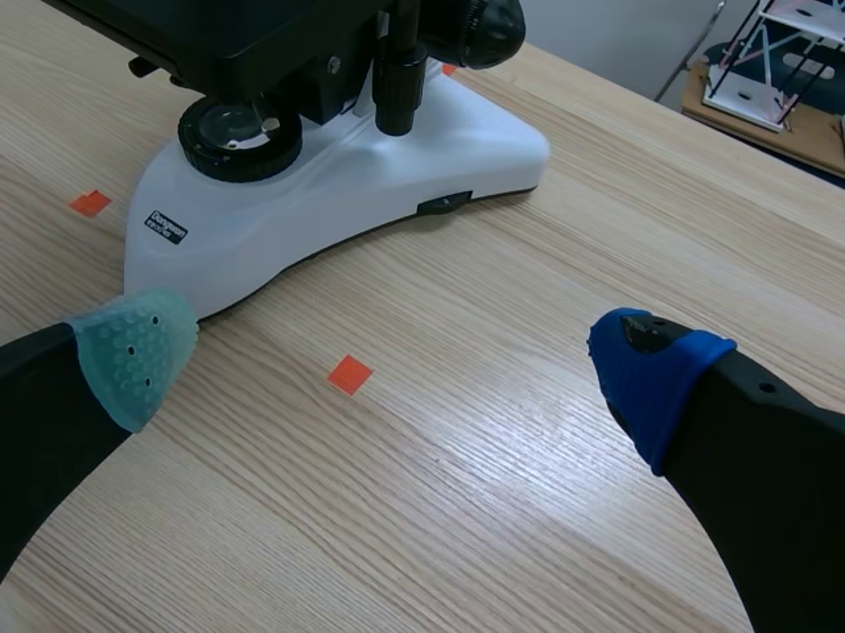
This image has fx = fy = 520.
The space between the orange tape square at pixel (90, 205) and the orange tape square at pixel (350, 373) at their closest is 19.5 centimetres.
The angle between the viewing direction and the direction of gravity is 31°.
